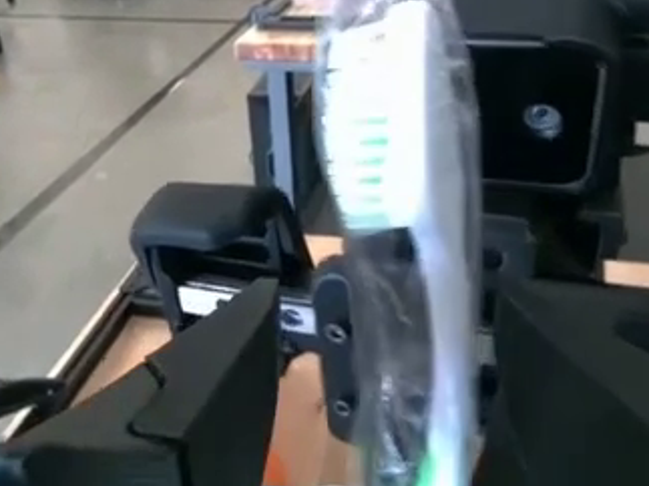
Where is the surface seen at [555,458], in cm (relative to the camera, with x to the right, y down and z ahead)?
(3.0, 2.8, 8.5)

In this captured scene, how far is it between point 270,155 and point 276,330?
2.197 metres

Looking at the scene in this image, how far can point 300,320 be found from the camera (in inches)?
7.21

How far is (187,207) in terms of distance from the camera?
17.7 centimetres

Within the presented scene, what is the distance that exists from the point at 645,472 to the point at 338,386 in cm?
10.8

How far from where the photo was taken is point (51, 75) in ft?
13.282

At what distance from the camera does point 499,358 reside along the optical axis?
10.5 centimetres

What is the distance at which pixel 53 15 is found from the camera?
523.6 cm

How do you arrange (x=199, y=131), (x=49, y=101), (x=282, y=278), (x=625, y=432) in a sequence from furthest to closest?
(x=49, y=101)
(x=199, y=131)
(x=282, y=278)
(x=625, y=432)

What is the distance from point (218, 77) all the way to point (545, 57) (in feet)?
13.087

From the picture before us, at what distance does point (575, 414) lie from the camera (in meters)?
0.079

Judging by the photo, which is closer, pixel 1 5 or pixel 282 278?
pixel 282 278

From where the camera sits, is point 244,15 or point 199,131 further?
point 244,15

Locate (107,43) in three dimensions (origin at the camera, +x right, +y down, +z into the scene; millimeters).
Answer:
(-1569, -1449, 4644)

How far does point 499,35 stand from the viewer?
5.35 inches

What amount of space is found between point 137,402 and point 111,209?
8.980 ft

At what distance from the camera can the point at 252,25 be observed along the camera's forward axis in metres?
1.741

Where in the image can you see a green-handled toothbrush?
(392, 225)
